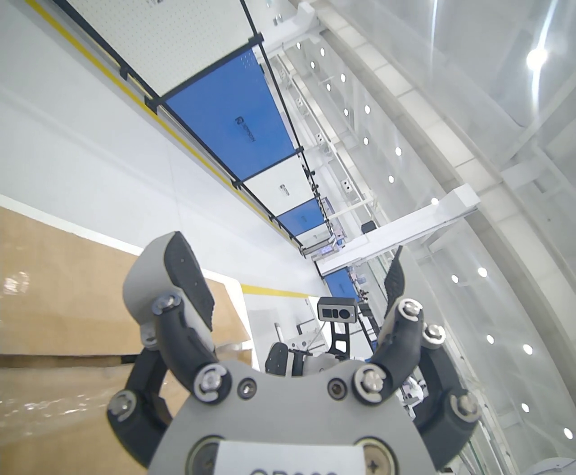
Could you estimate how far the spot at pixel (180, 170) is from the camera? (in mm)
1891 millimetres.
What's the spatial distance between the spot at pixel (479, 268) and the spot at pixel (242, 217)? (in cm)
Close to 626.9 centimetres.
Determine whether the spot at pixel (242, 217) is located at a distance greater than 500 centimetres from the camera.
No.
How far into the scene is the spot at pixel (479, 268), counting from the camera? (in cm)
The spot at pixel (479, 268) sits about 545.3 centimetres away.
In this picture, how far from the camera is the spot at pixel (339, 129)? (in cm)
Around 787.6 centimetres.
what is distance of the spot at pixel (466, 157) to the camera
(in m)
It's 4.918 metres away.
